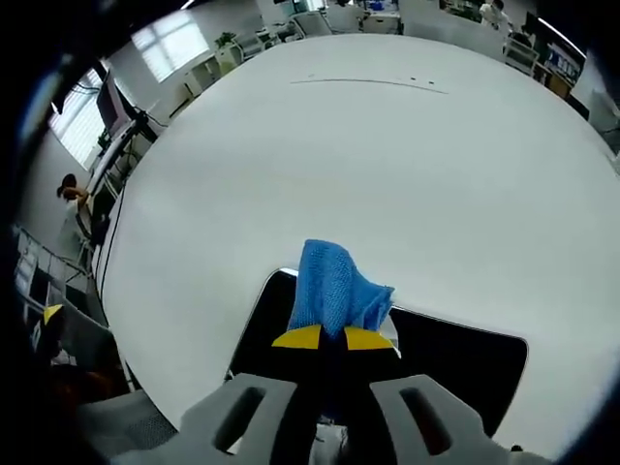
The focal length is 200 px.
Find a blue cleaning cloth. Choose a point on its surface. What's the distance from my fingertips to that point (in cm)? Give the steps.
Where the fingertips would meet: at (337, 318), depth ≈ 12.8 cm
Blue cleaning cloth: at (334, 288), depth ≈ 11.2 cm
Ahead = object depth − fingertip depth = 11.2 − 12.8 = -1.6 cm
Right of the fingertips ≈ -0.3 cm
Down from the fingertips ≈ -2.6 cm
Distance = √(ahead² + right² + down²) = √((-1.6)² + (-0.3)² + (-2.6)²) = 3.1 cm
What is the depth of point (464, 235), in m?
0.143
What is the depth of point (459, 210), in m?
0.153
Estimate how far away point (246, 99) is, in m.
0.348
